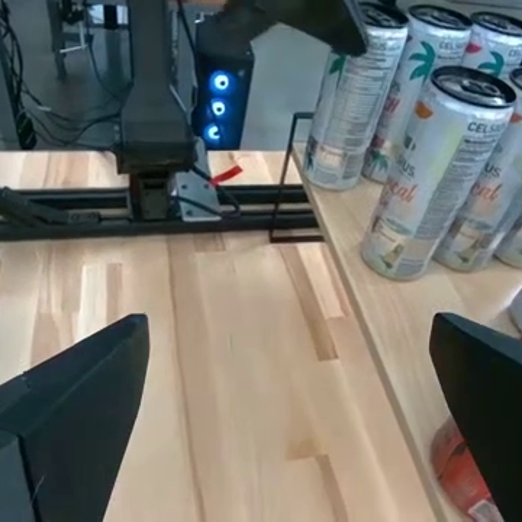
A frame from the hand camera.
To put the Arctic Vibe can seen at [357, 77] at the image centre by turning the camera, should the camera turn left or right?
right

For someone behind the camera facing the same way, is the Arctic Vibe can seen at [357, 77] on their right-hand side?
yes

